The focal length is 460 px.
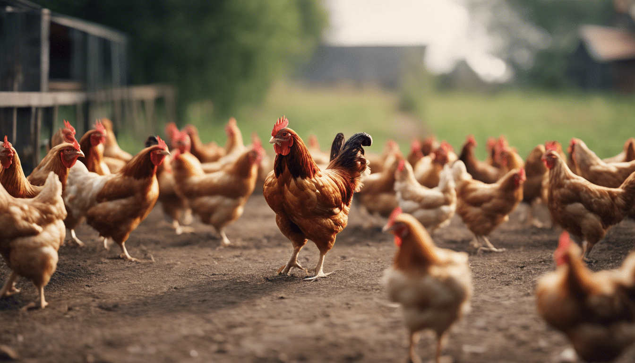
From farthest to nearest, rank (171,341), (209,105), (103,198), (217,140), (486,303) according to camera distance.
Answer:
(209,105), (217,140), (103,198), (486,303), (171,341)

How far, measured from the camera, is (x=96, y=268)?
5180mm

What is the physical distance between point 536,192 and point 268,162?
194 inches

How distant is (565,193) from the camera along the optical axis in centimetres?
516

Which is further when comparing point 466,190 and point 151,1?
point 151,1

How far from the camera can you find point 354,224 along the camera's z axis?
306 inches

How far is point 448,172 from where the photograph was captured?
6277mm

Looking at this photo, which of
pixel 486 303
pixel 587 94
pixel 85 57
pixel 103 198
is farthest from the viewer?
pixel 587 94

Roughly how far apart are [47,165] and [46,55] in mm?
3947

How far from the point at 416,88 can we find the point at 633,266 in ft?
85.3

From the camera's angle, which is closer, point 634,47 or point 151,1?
point 151,1

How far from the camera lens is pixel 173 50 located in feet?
54.7

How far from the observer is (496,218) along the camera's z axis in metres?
6.01

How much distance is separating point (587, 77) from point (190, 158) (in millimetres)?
31344

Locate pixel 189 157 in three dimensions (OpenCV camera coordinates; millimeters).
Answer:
(-1928, -360, 6898)

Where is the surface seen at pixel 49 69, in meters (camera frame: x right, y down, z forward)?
(-7.67, -3.20, 13.10)

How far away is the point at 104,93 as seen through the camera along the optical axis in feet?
40.5

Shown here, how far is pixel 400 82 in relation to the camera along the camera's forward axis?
2895 cm

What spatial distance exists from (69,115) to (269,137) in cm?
716

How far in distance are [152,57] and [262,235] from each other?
40.3 ft

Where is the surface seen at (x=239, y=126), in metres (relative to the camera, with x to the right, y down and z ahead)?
(-3.65, -2.59, 21.48)

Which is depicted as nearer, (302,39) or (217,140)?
(217,140)

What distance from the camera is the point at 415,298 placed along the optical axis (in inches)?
114
